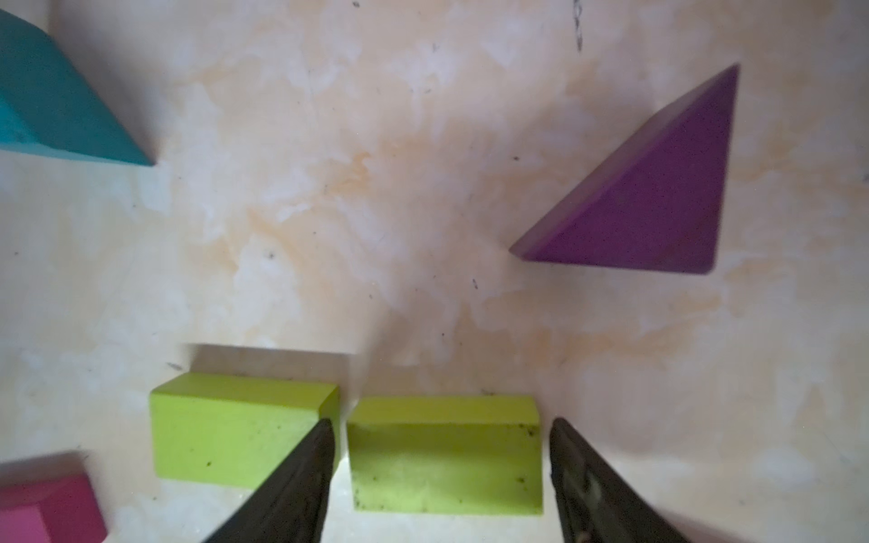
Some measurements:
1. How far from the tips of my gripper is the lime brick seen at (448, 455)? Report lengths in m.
0.005 meters.
